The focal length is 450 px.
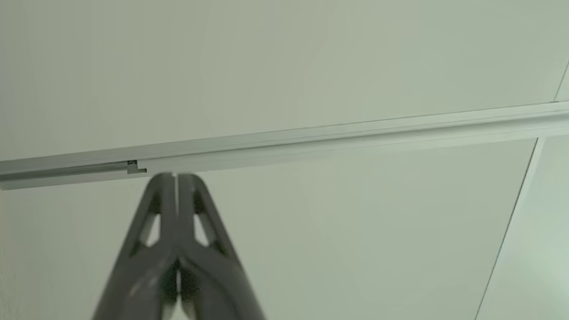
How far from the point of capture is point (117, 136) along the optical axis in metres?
0.718

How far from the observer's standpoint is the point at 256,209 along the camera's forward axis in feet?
2.964

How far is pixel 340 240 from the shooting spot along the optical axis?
1.027m

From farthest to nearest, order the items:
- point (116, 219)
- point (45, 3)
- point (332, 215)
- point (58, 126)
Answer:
1. point (332, 215)
2. point (116, 219)
3. point (58, 126)
4. point (45, 3)

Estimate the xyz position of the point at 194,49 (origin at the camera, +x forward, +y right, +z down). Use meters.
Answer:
(0.676, -0.137, -0.170)

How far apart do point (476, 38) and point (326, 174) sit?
1.119ft

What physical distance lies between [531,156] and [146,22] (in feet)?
2.735

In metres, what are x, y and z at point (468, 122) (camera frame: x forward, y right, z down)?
(0.916, 0.333, -0.071)

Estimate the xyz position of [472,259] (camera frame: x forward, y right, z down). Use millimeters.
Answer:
(1183, 438, 236)

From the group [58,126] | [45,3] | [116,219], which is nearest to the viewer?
[45,3]

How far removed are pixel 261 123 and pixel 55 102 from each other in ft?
1.132

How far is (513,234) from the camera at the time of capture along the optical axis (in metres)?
1.170

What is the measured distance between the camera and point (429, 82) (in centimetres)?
83.1

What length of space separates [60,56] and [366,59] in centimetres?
48.4

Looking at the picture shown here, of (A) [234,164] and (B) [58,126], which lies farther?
(A) [234,164]

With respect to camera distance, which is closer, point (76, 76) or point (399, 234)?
point (76, 76)

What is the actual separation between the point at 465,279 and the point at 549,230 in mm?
223

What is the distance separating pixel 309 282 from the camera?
3.505 feet

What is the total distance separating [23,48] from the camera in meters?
0.591

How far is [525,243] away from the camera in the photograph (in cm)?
120.0

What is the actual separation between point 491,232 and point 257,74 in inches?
28.71

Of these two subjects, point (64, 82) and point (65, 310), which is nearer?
point (64, 82)

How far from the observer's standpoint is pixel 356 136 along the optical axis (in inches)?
33.84
